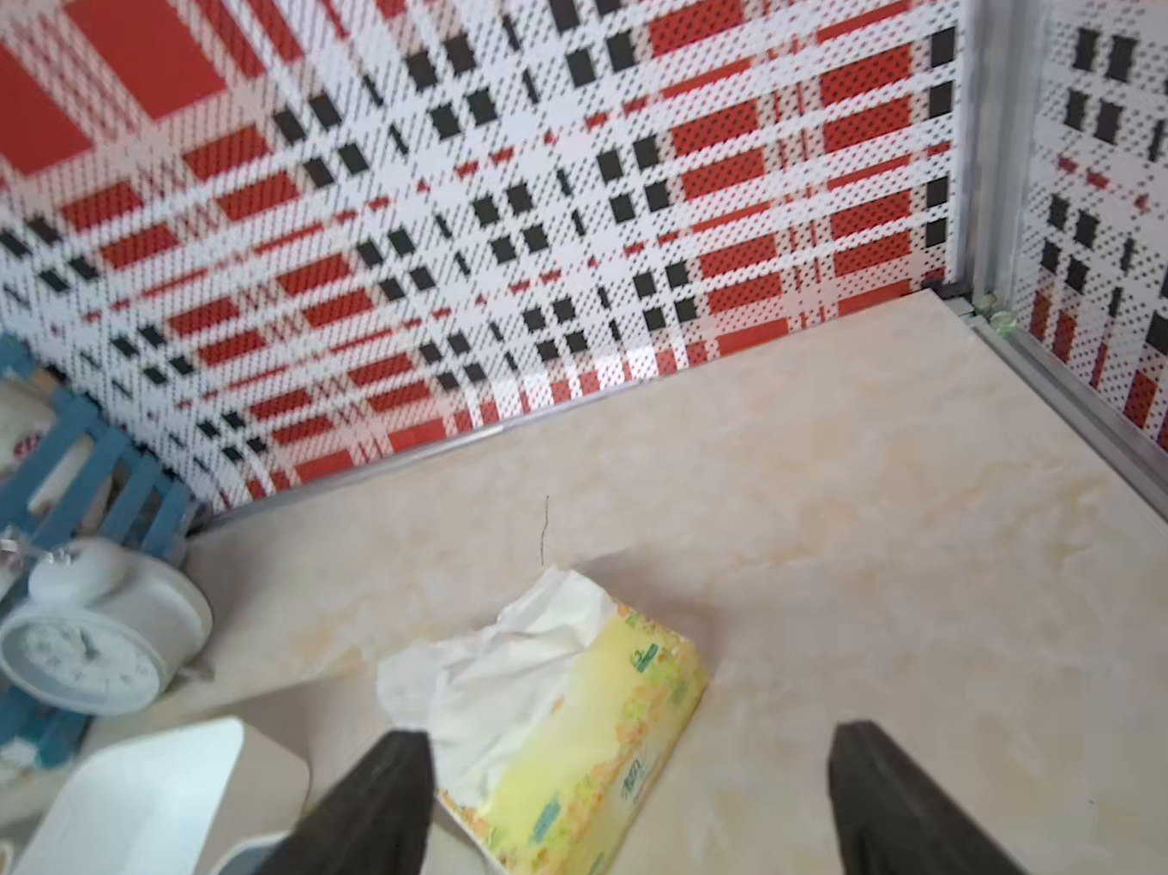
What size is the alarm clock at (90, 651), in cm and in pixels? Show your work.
True size ≈ 12.3 cm
Endpoints: (56, 706), (149, 557)
Size in pixels = √((149 − 56)² + (706 − 557)²) = 176 px
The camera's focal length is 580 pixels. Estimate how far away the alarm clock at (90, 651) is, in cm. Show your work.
Distance = focal length × true size / size in pixels = 580 × 12.3 / 176 = 40.5 cm
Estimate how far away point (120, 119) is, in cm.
41.9
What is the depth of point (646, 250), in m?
0.509
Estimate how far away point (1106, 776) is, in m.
0.251
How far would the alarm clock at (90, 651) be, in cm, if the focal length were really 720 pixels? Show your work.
Distance = focal length × true size / size in pixels = 720 × 12.3 / 176 = 50.3 cm
